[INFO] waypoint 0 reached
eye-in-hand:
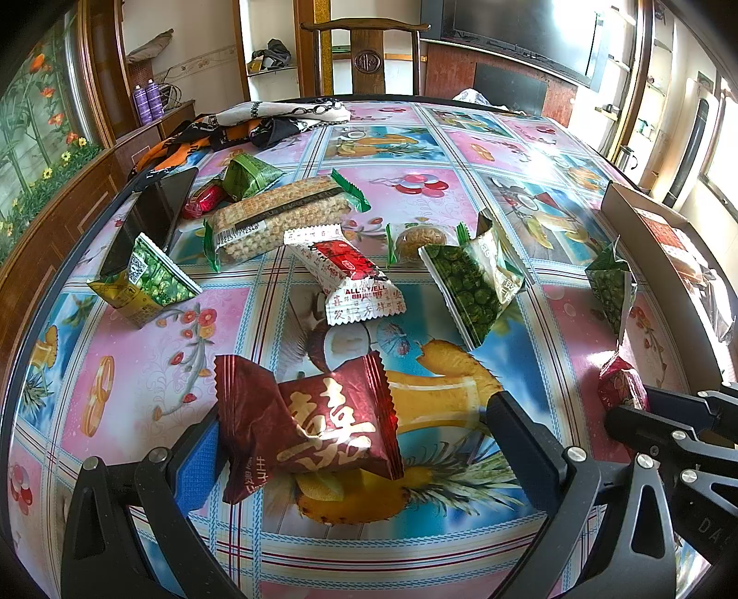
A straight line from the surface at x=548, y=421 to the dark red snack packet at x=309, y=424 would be 10.6 centimetres long.
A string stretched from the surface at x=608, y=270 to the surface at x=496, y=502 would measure 14.3 centimetres.
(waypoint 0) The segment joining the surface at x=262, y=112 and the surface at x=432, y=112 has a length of 28.3 centimetres.
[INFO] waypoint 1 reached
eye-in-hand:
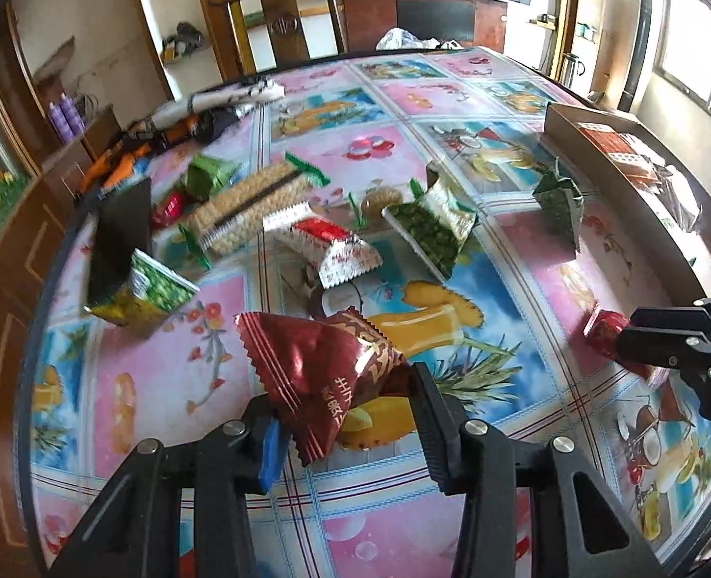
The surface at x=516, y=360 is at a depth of 13.9 centimetres.
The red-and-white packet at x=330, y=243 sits 16.3 centimetres from the camera.
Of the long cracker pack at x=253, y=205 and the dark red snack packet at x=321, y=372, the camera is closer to the dark red snack packet.
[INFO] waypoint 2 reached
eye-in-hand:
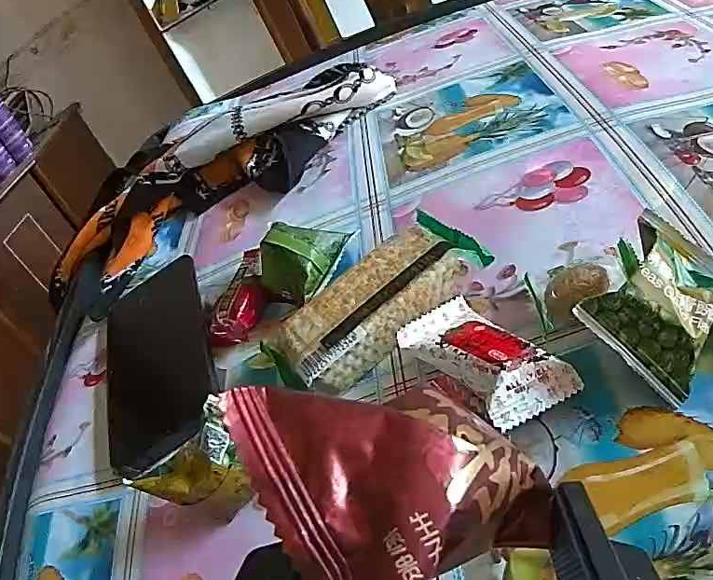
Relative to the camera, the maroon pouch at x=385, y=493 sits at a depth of 8.3 centimetres.
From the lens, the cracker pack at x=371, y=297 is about 26.3 centimetres away.
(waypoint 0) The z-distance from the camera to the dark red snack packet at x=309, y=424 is 8.2 centimetres.
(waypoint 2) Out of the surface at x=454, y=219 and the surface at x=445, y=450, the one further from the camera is the surface at x=454, y=219.
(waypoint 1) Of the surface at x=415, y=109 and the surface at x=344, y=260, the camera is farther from the surface at x=415, y=109.
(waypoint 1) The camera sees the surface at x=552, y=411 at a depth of 12.1 centimetres.
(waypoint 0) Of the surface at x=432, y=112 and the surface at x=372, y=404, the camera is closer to the surface at x=372, y=404.
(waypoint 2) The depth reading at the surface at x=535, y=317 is 24.0 centimetres.
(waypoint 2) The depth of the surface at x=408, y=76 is 48.8 centimetres.
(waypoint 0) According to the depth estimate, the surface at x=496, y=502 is 8.6 centimetres from the camera.
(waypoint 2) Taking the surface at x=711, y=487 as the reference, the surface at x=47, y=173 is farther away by 116.0 centimetres.
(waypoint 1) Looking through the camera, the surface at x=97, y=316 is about 13.7 centimetres away.
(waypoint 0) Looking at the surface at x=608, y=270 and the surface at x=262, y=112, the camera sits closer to the surface at x=608, y=270.
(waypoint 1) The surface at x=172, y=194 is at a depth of 22.2 centimetres.
